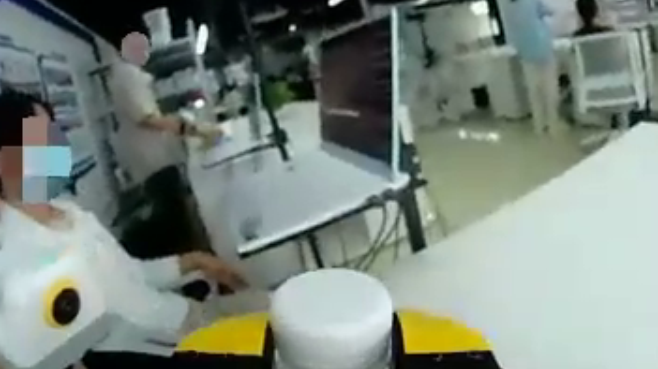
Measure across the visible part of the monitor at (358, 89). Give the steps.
Actual size ~ 23.2 cm
Opposite edges: (358, 23), (358, 160)
Size in the image = 160 - 23 = 137 px
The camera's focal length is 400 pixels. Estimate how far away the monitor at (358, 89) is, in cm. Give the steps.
Distance = focal length * actual size / size in the image = 400 * 23.2 / 137 = 67.7 cm
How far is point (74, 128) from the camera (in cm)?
353.3
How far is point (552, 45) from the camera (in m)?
3.11
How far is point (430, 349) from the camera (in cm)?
8.0
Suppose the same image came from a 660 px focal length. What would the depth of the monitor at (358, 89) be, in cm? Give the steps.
Distance = focal length * actual size / size in the image = 660 * 23.2 / 137 = 111.8 cm
